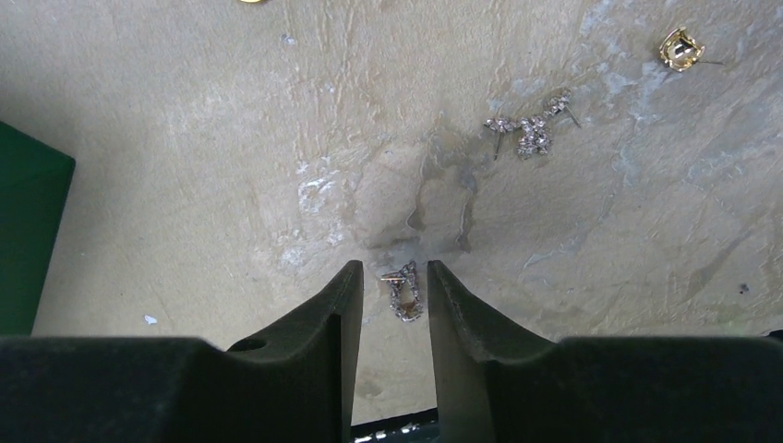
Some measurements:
What's the distance from my viewpoint to the sparkly silver earring at 409,309?
A) 6.9 in
B) 4.8 in
Answer:
A)
How far is the green box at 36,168 beyond where the jaws currently end, along the gripper axis?
A) 0.2 in
B) 0.9 in
C) 0.4 in
D) 1.8 in
Answer:
B)
How far should you strafe to line up with the green box?
A) 5.0 in to the left
B) 5.0 in to the right
Answer:
A)
